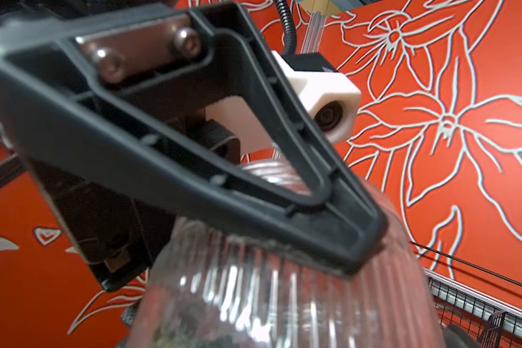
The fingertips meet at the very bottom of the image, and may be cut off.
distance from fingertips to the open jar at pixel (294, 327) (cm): 3
